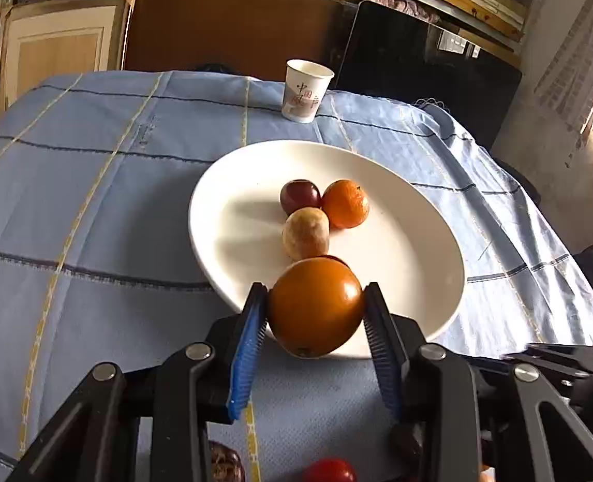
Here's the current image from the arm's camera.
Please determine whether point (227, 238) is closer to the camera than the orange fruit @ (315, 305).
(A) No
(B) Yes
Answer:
A
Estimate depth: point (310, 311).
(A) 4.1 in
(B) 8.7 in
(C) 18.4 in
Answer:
A
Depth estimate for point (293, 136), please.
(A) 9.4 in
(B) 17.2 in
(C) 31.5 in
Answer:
B
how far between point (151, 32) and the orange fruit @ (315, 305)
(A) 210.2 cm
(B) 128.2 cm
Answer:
B
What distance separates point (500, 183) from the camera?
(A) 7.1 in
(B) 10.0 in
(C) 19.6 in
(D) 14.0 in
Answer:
C
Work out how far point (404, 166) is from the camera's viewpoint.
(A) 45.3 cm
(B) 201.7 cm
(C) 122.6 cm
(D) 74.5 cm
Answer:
A
